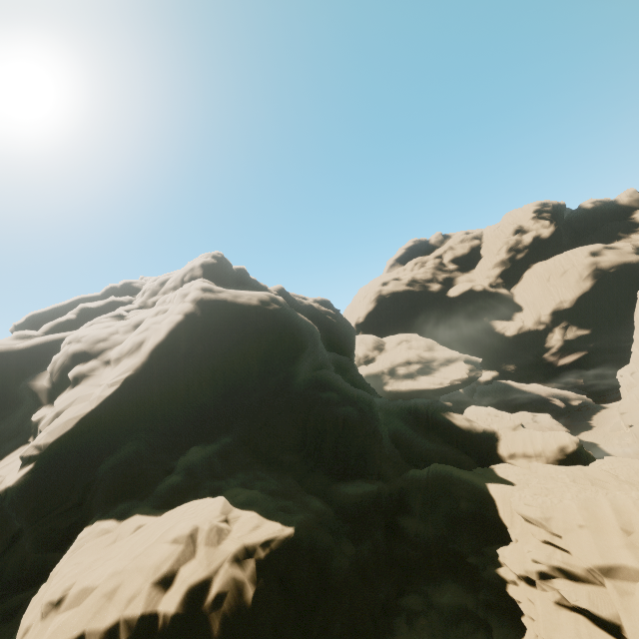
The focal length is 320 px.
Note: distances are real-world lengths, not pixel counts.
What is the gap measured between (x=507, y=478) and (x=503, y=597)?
7.27m

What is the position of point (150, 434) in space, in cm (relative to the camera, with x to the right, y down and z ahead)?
(-1011, 689, 1908)

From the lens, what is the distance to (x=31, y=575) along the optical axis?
13.9m

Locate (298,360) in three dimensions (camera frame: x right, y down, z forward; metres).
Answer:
(-1.81, 3.50, 26.98)

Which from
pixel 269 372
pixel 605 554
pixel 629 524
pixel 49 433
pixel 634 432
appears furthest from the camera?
pixel 634 432

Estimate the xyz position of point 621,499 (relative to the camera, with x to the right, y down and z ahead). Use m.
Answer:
(11.39, 6.80, 12.05)

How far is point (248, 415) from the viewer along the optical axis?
75.1ft

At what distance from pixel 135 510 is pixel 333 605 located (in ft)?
30.3

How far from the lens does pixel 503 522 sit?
14.1 metres

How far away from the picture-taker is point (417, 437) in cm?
3048

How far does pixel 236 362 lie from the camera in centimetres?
2366

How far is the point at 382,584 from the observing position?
589 inches

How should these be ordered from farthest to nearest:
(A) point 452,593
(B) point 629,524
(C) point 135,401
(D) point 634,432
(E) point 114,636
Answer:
(D) point 634,432
(C) point 135,401
(A) point 452,593
(B) point 629,524
(E) point 114,636

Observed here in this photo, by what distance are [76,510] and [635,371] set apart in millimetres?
86184

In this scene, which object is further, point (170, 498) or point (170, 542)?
point (170, 498)

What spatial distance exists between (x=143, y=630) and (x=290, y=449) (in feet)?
44.7

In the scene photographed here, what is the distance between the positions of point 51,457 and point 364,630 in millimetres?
16737

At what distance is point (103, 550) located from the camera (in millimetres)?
12070

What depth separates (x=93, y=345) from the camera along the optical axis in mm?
25438

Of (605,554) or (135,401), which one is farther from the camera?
(135,401)

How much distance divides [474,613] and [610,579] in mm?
5042

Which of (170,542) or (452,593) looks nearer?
(170,542)

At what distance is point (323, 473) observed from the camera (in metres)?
20.8
